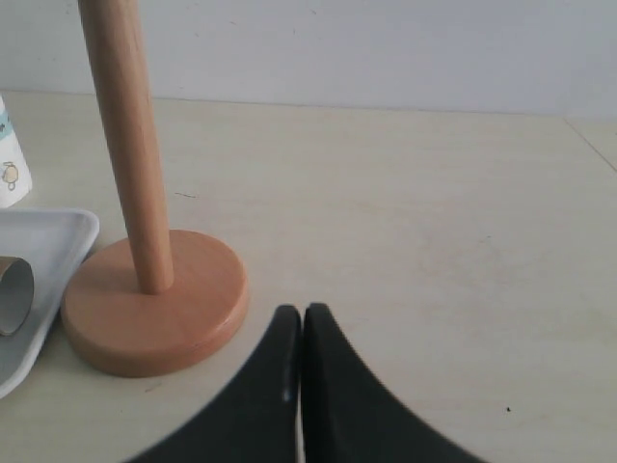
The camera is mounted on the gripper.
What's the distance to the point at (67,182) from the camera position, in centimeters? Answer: 48.6 centimeters
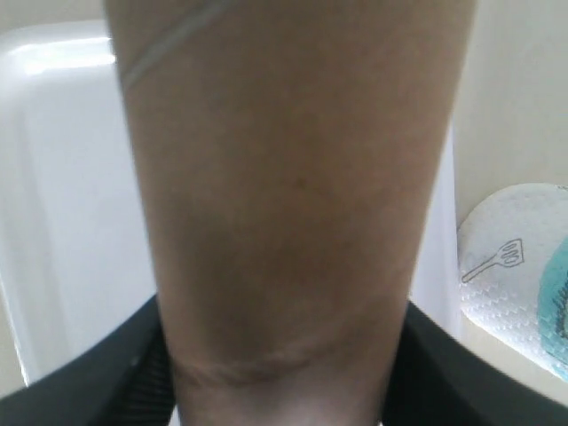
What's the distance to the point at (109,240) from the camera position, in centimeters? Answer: 18.3 centimeters
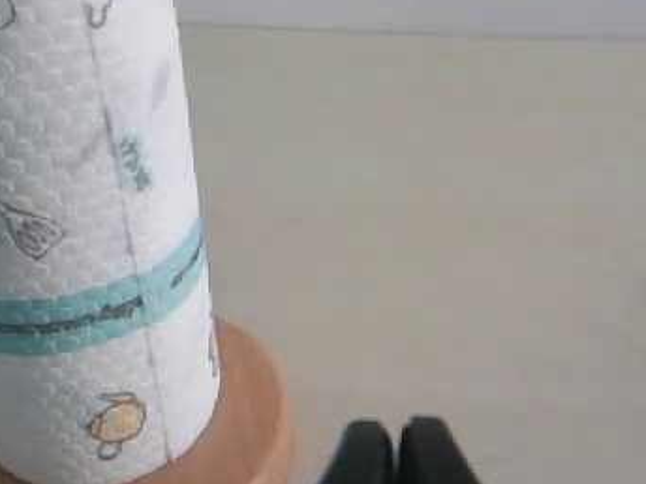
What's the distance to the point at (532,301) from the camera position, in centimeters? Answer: 41.5 centimeters
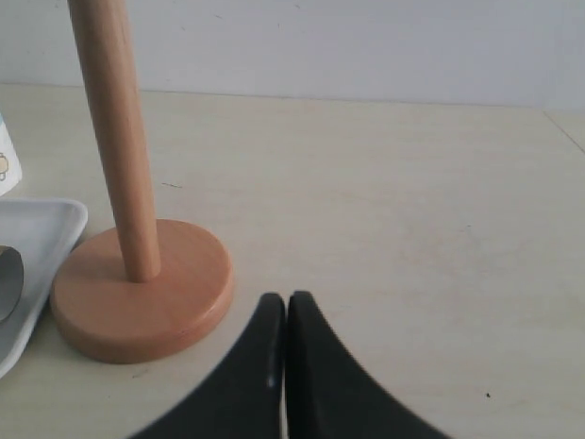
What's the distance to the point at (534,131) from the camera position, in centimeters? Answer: 60.3 centimeters
